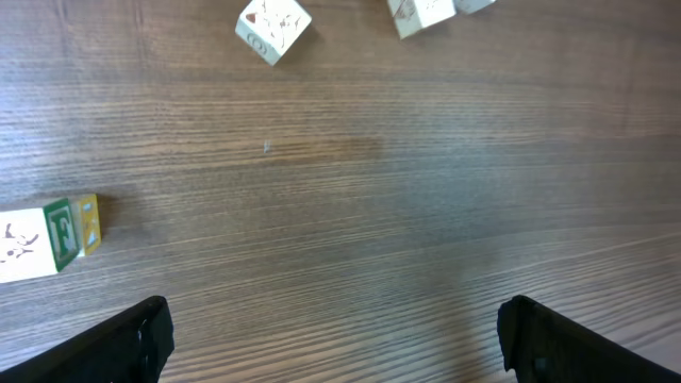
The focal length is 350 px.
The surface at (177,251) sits 21.8 centimetres from the camera.
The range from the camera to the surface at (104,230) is 20.2 centimetres.
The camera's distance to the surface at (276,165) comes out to 23.4 centimetres.
